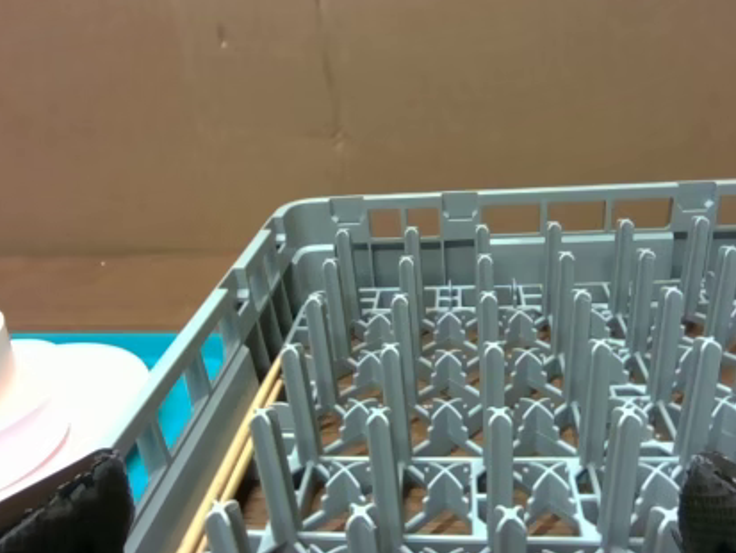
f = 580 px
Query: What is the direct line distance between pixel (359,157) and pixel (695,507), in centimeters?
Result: 54 cm
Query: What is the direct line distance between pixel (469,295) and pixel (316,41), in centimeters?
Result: 28 cm
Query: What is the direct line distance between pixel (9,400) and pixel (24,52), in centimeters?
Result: 43 cm
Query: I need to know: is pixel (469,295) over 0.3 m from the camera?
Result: Yes
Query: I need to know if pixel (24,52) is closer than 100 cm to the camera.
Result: Yes
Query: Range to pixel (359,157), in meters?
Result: 0.60 m
